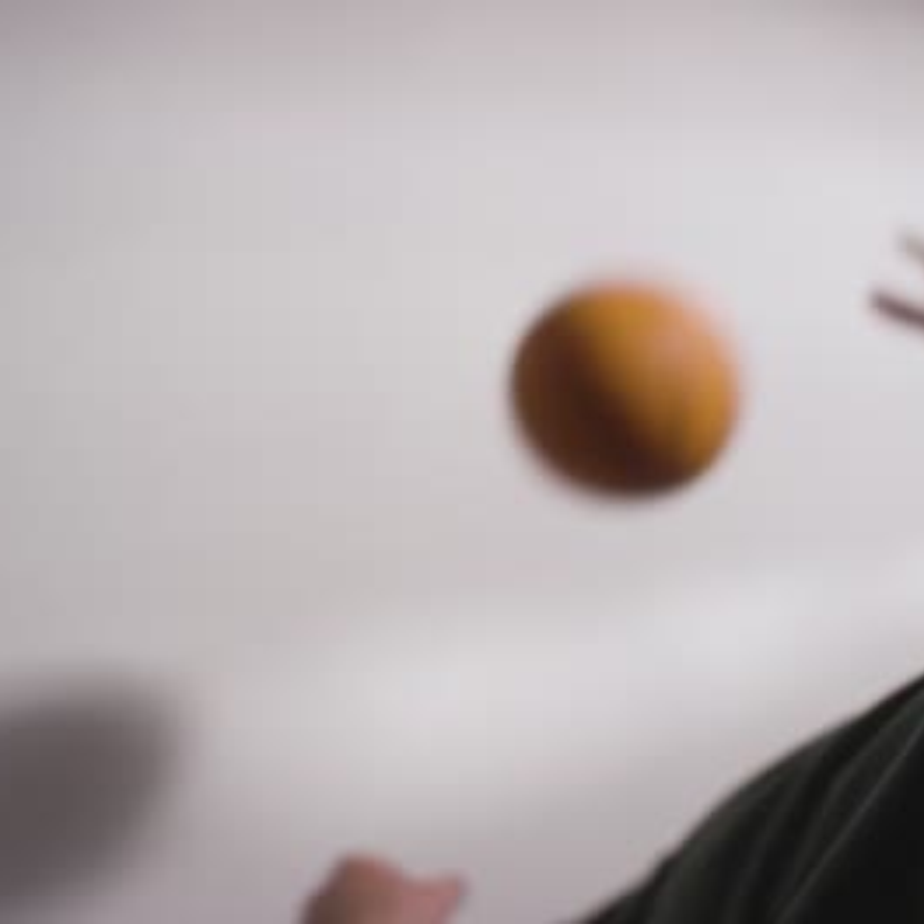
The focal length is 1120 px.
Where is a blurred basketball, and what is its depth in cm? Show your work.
Position in the image: (624, 390)
Edges: (516, 358), (733, 421)
Apparent span = √((733 − 516)² + (421 − 358)²) = 226 px
Physical span ≈ 24.0 cm
Distance from the camera = focal length × physical span ÷ apparent span = 1120 × 24.0 ÷ 226 = 118.9 cm
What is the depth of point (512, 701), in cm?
162.9
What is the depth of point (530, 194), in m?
1.69
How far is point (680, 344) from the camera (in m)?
1.20
